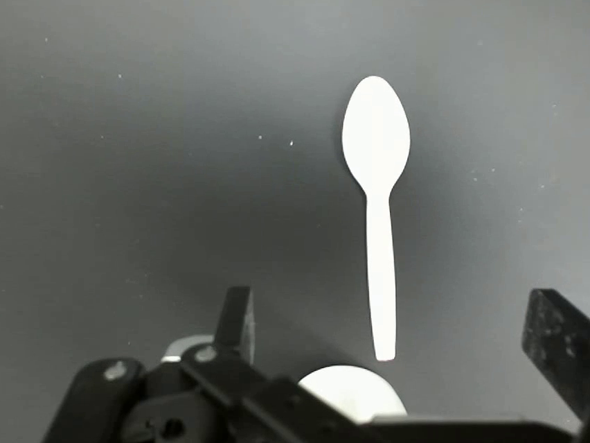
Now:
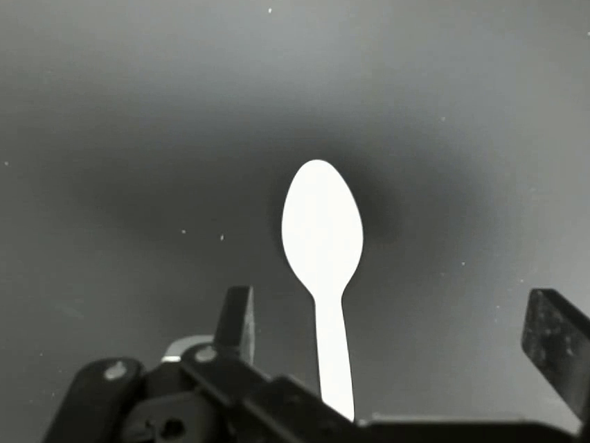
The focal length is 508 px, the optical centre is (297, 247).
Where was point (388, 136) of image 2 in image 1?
[433, 57]
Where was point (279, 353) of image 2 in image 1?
[334, 245]
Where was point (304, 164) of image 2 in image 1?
[362, 80]
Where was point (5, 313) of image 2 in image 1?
[111, 204]
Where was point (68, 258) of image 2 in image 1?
[165, 158]
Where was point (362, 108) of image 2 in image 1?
[412, 32]
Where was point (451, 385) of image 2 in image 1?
[479, 278]
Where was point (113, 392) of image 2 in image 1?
on the gripper
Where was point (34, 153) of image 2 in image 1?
[142, 68]
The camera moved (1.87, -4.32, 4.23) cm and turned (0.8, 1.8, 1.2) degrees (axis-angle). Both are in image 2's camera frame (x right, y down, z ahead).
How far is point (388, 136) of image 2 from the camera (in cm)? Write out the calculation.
Match in image 1: (433, 57)
Lens distortion: small
Corrected for the turn = (433, 57) rotated by (-0.8, -1.8, -1.2) degrees = (412, 64)
Disparity in y = 64 - 136 = -72 px
Pixels from centre = 64 - 247 = -183 px
Depth = (focal length * move down - pixels from centre * move ahead) / disparity = (508 * (-4.32) - (-183) * 4.23) / (-72) = (-2194.56 - (-774.09)) / (-72) = -1420.47 / (-72) = 19.7 cm
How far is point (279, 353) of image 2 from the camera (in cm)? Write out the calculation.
Match in image 1: (334, 245)
Lens distortion: small
Corrected for the turn = (334, 245) rotated by (-0.8, -1.8, -1.2) degrees = (318, 251)
Disparity in y = 251 - 353 = -102 px
Pixels from centre = 251 - 247 = 4 px
Depth = (focal length * move down - pixels from centre * move ahead) / disparity = (508 * (-4.32) - 4 * 4.23) / (-102) = (-2194.56 - 16.92) / (-102) = -2211.48 / (-102) = 21.7 cm
